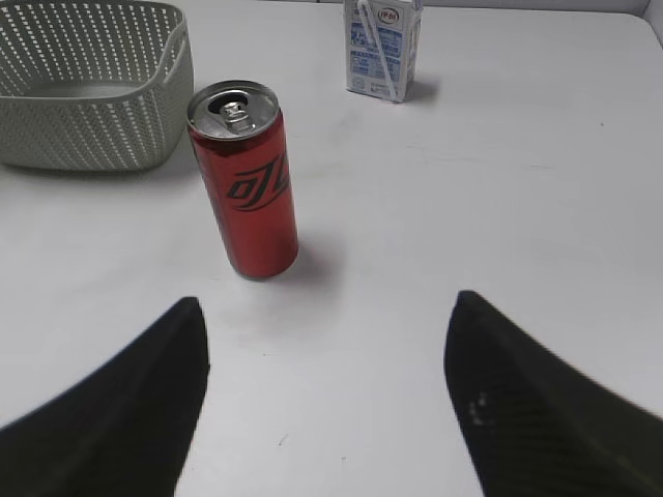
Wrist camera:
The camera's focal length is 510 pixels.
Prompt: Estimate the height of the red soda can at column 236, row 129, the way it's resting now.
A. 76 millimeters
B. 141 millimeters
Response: B

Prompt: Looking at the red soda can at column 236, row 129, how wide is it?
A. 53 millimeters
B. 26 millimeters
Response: A

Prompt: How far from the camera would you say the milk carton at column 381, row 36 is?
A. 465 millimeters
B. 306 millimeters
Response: A

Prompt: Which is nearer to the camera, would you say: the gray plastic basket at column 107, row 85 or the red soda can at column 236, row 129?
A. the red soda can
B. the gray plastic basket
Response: A

